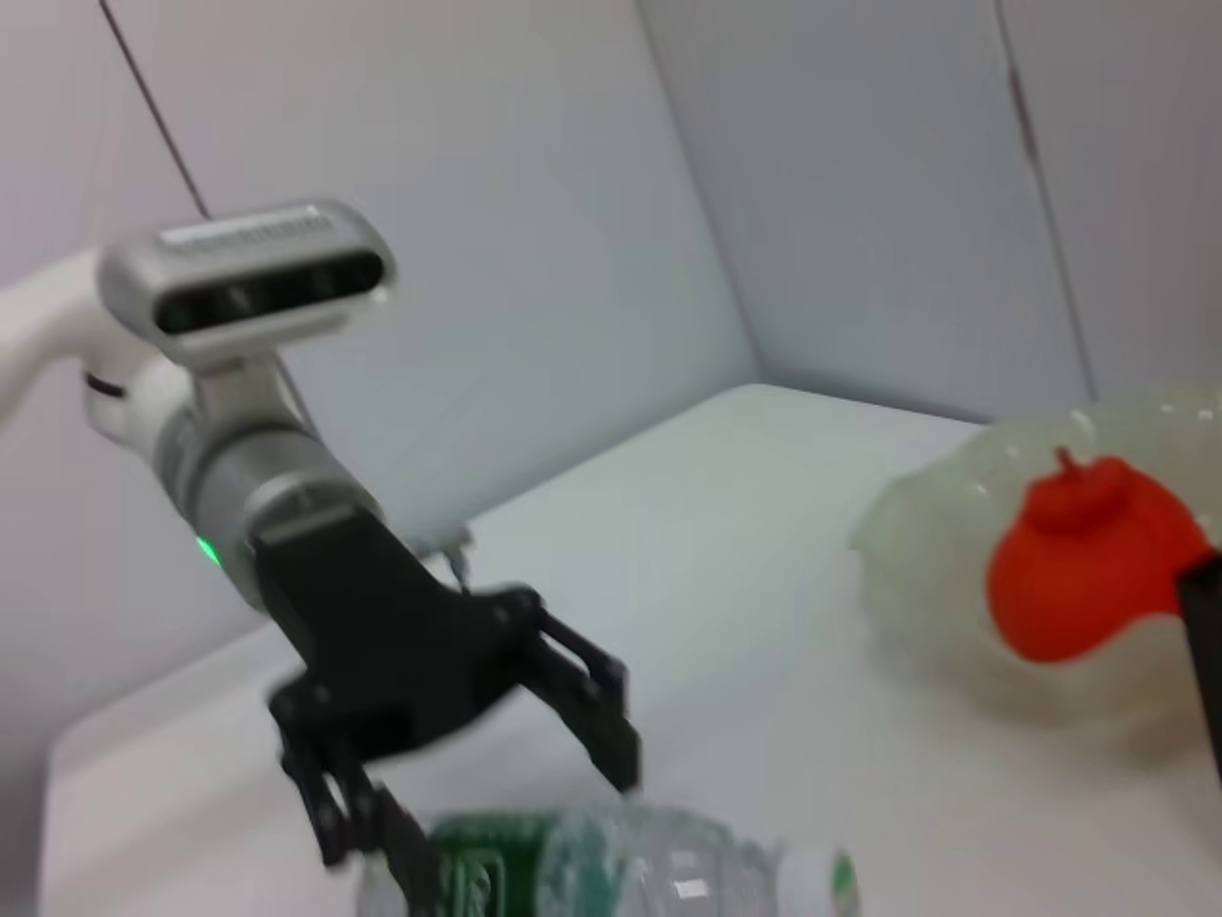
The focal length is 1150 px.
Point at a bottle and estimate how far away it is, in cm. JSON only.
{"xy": [625, 860], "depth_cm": 38.3}
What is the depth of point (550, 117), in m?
0.889
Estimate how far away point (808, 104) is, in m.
0.744
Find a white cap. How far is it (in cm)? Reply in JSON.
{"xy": [816, 883], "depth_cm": 35.8}
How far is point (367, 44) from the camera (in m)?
0.824
